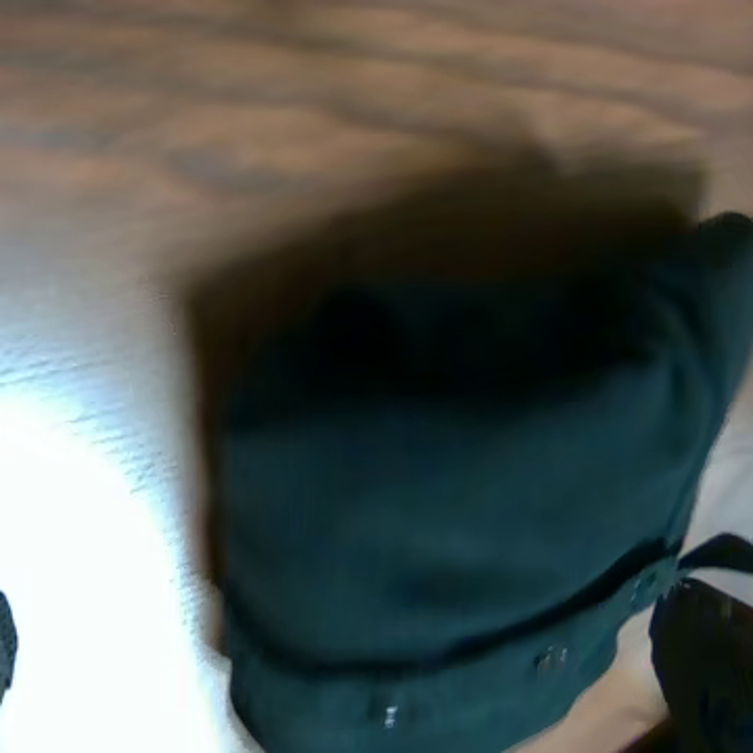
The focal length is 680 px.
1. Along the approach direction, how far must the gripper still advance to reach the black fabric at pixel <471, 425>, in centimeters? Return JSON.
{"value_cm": 6.8}
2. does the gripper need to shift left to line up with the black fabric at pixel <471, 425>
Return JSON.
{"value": false}
